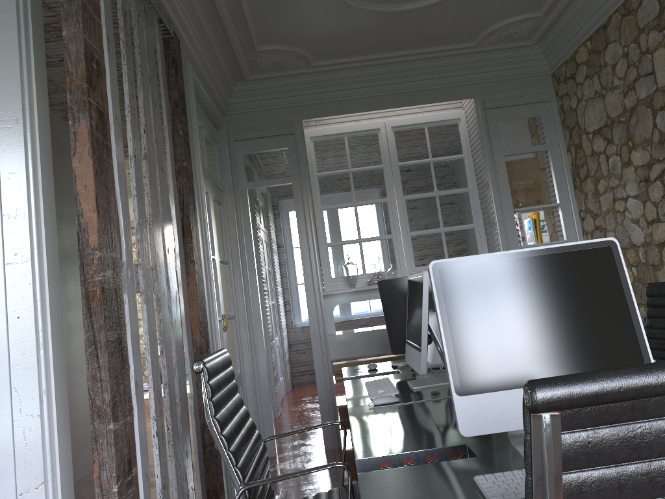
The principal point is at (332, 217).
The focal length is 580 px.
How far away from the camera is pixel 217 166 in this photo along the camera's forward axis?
4527mm

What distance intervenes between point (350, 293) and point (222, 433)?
3.15 m

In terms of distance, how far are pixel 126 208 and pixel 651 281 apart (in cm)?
333

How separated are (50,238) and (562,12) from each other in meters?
3.80

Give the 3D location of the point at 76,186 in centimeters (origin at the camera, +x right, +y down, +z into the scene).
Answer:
(-81, -10, 183)

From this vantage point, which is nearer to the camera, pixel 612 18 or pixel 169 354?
pixel 169 354

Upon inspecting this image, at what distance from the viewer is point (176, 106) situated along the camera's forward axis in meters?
3.19

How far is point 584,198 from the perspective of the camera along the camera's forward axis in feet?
15.1

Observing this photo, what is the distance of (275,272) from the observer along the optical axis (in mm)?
7727

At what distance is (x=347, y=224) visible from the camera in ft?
16.7

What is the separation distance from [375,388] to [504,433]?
39.2 inches

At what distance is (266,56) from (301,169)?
964mm

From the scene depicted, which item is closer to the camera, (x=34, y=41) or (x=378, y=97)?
(x=34, y=41)

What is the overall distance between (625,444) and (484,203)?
4.37m

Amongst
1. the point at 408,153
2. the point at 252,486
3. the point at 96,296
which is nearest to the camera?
the point at 252,486

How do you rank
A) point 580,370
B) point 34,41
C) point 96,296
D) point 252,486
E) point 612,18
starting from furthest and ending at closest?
point 612,18 → point 34,41 → point 96,296 → point 252,486 → point 580,370

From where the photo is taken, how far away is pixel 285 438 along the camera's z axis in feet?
16.4

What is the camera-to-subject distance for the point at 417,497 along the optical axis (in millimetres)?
1182

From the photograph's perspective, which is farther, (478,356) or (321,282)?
(321,282)

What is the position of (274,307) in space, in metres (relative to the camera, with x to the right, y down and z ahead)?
(-0.75, 1.16, 7.46)

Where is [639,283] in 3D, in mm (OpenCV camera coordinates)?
(2110, 455, 3953)

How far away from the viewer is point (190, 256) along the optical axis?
308 centimetres

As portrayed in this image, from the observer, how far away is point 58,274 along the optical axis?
2173 millimetres
